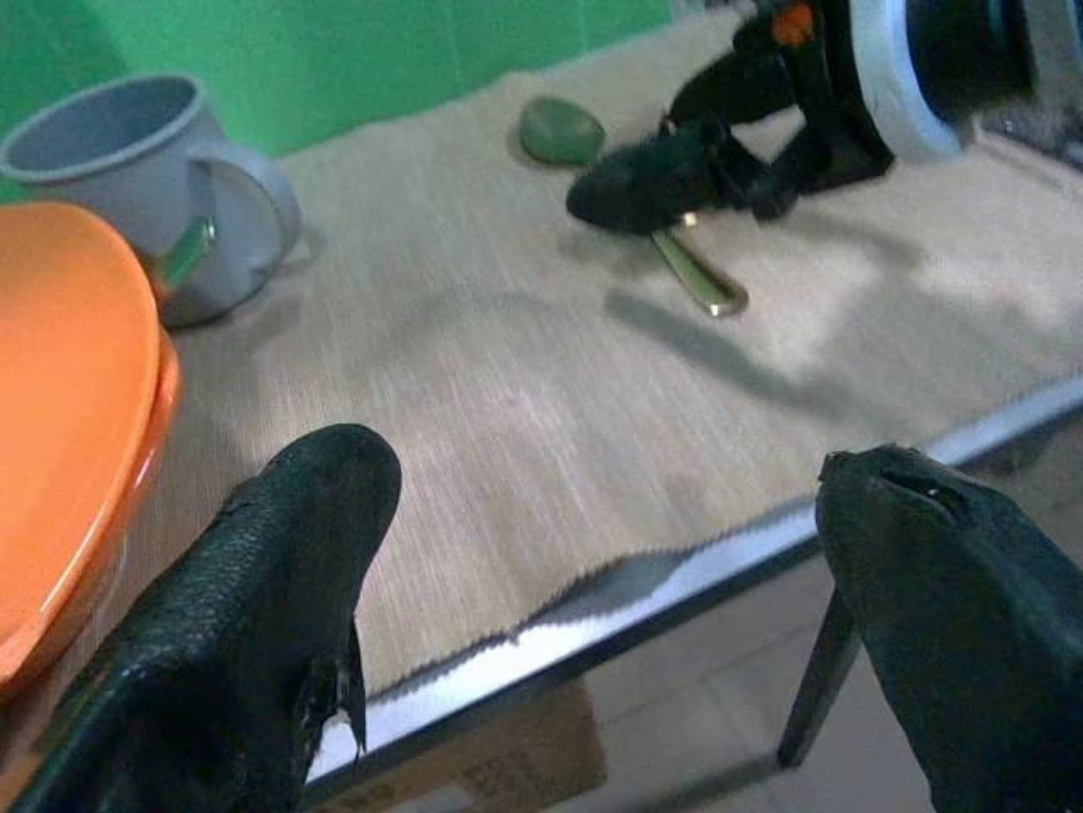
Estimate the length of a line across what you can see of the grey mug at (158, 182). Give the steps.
Actual size ≈ 10.2 cm
Opposite edges: (66, 98), (264, 278)
Apparent size = √((264 − 66)² + (278 − 98)²) = 268 px
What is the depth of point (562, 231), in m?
0.292
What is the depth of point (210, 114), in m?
0.254
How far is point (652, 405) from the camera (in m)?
0.222
